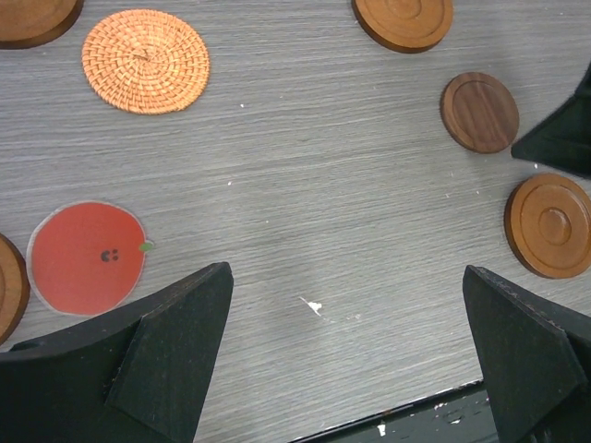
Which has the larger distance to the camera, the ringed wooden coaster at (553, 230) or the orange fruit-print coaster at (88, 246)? the ringed wooden coaster
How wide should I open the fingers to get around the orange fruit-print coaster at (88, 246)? 83 mm
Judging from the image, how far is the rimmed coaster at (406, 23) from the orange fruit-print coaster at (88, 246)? 356 mm
